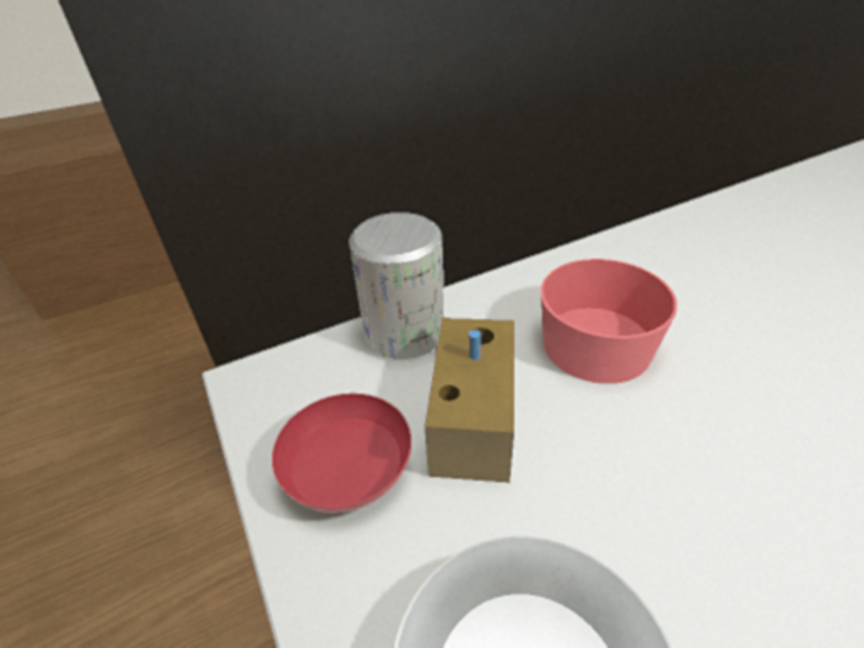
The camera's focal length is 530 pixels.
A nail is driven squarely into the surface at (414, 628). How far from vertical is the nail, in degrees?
64°

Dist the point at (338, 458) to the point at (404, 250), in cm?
16.2 cm

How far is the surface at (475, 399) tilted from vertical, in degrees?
90°

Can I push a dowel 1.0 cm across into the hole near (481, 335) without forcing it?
yes

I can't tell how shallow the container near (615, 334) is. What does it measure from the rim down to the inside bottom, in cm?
5.0 cm

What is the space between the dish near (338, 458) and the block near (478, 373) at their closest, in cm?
1.1 cm

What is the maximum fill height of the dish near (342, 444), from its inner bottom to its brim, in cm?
1.9 cm

